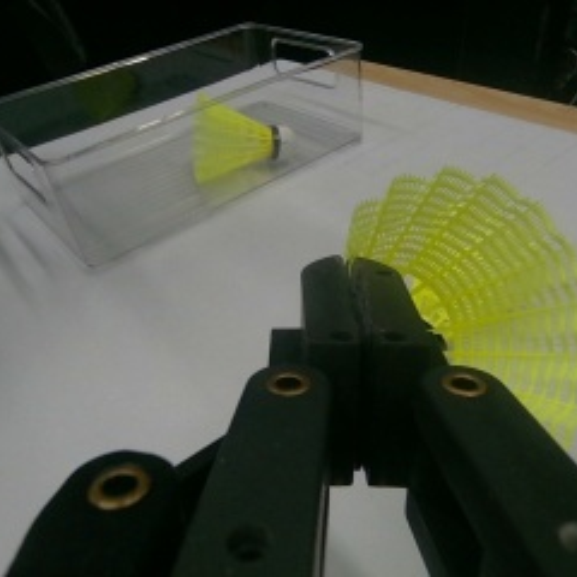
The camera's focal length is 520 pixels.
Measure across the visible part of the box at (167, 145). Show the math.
Actual size: about 26.0 cm
Edges: (22, 190), (360, 86)
Apparent size = sqrt((360 - 22)^2 + (190 - 86)^2) = 354 px
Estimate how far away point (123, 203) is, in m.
0.324
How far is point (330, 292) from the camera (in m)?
0.099
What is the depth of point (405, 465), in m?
0.082
